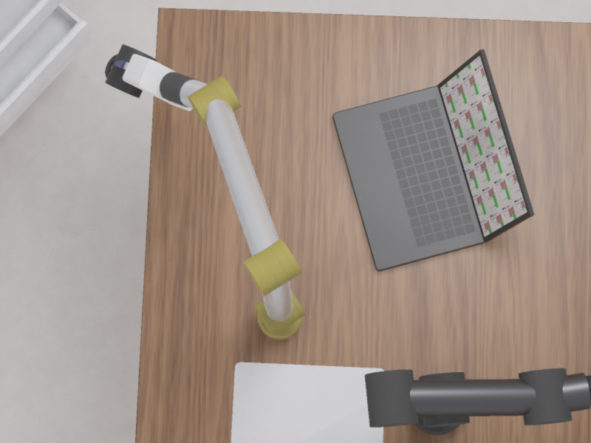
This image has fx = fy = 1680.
The distance from the camera to the laptop at <434, 167> is 3.13 meters.
Judging by eye, the spot at <66, 311> is 3.84 meters from the camera.
Looking through the camera, the spot at <331, 126> is about 3.16 meters away.
The estimated distance from the spot at <331, 126> to the laptop at <434, 167> is 0.21 meters.
The distance of the spot at <332, 410> from the spot at <459, 83> is about 0.64 meters.
